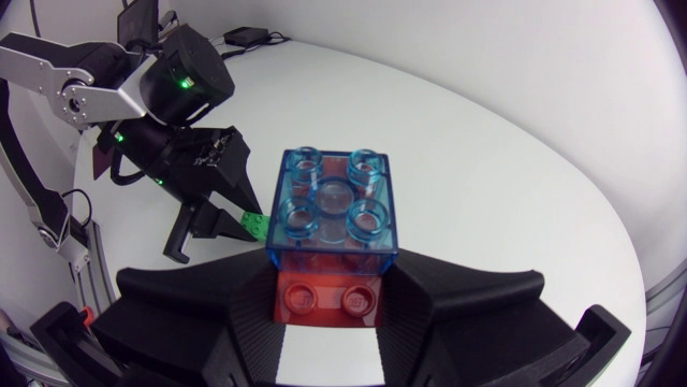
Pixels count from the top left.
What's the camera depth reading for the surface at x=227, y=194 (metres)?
About 0.272 meters
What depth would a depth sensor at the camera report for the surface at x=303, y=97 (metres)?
About 0.570 meters
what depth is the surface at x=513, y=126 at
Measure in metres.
About 0.487 meters
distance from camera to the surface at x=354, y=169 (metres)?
About 0.083 meters
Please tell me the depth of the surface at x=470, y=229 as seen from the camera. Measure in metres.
About 0.323 meters
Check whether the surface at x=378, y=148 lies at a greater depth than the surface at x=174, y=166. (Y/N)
Y
